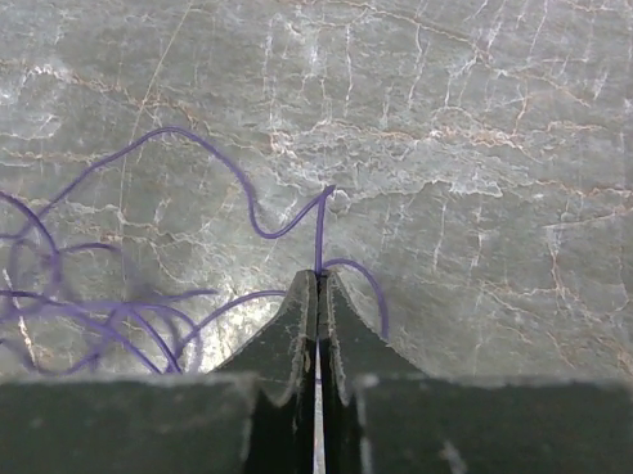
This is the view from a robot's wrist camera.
Question: What distance is point (220, 85) from the camera at? Reply in plain English.
Answer: Approximately 22.1 cm.

Question: Let me know the depth of point (225, 230). Reply in plain English.
Answer: Looks like 21.0 cm.

Question: distance camera point (139, 213)
Reply in plain English.
Answer: Around 21.7 cm.

Question: Estimate the camera's range to point (166, 63). Reply in plain English.
Answer: About 22.6 cm from the camera.

Question: How far off is point (14, 9) from whoever took this picture? Reply in plain English.
Answer: That's 24.2 cm.

Question: If I'm looking through this camera, how far away is point (19, 290)? Reply in plain English.
Answer: Close to 21.9 cm.

